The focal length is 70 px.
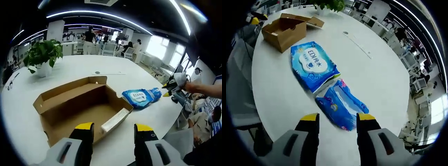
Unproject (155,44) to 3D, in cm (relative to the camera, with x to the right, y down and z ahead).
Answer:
(271.0, -301.8, 352.7)

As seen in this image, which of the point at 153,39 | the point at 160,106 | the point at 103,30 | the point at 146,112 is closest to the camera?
the point at 146,112

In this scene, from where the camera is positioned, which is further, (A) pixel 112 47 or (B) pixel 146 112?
(A) pixel 112 47

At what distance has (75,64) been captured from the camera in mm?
601

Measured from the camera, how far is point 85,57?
0.810 meters

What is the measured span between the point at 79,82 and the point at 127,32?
5.819 meters

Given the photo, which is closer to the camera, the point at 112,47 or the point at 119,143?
the point at 119,143

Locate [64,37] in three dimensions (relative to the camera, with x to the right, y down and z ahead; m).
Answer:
(-3.396, -3.619, 3.064)

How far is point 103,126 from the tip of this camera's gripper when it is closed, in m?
0.097

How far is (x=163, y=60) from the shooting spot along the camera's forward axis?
3.414 metres

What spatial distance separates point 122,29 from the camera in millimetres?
4323

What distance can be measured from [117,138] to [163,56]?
4.877 meters

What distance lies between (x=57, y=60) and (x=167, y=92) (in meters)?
1.109

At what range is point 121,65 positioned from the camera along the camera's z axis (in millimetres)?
842

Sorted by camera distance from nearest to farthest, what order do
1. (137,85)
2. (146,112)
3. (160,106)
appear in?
(146,112), (160,106), (137,85)

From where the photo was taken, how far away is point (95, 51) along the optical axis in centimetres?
260.4

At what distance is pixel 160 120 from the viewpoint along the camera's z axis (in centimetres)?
33.2

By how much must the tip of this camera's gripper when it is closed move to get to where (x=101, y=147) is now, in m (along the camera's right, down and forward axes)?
(-0.040, 0.147, 0.065)

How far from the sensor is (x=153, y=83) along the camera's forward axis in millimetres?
684

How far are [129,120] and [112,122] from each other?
0.398 feet

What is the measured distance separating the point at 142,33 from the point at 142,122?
610.3cm

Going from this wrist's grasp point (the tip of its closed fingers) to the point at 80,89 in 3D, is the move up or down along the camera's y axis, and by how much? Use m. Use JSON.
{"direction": "up", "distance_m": 0.056}

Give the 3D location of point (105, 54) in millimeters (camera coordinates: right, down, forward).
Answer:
(-321, -1339, 2454)

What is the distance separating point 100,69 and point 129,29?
571.1 centimetres

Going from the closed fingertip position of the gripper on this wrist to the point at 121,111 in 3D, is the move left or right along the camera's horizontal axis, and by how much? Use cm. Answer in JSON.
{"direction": "right", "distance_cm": 2.8}

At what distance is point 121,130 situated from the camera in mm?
259

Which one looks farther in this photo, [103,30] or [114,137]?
[103,30]
